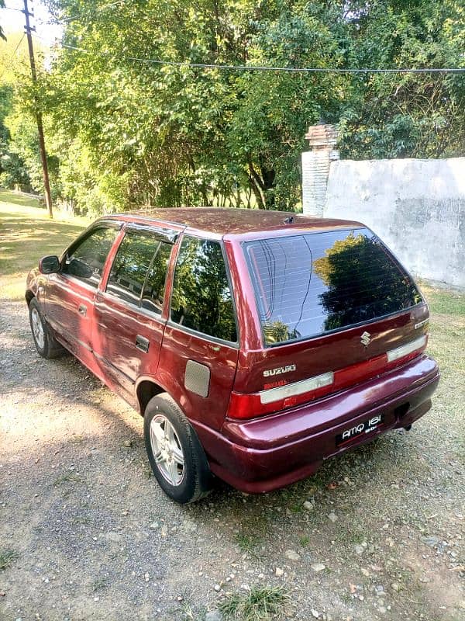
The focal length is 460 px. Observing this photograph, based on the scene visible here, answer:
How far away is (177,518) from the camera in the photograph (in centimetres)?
275

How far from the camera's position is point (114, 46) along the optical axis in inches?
457

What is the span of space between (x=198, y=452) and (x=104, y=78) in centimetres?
1263

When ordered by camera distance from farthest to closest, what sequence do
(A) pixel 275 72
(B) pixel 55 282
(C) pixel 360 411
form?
(A) pixel 275 72 → (B) pixel 55 282 → (C) pixel 360 411

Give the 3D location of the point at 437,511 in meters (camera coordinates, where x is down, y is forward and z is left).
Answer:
(1.22, 2.76, -1.24)

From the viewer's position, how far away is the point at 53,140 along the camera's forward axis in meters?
20.3

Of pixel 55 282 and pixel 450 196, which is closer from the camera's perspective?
pixel 55 282

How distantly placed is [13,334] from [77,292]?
2.47 metres

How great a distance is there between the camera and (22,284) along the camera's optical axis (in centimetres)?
817

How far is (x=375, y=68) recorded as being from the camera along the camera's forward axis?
9.95m

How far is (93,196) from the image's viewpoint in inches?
761

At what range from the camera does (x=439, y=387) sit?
4.23 m

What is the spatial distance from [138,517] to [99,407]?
4.79 feet

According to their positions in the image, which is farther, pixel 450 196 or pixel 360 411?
pixel 450 196

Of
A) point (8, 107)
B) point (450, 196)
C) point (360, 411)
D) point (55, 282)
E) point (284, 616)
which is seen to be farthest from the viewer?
point (8, 107)

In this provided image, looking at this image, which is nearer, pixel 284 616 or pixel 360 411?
pixel 284 616

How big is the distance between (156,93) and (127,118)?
3.70ft

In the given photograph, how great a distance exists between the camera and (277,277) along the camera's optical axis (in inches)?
96.4

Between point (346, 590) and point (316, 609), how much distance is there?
192 mm

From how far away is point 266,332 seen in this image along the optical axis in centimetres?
229

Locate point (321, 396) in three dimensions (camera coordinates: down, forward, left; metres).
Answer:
(0.47, 2.48, -0.48)

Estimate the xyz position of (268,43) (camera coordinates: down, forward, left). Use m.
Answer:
(-5.65, 9.66, -0.76)

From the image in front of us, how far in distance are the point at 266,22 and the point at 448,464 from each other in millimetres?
10168
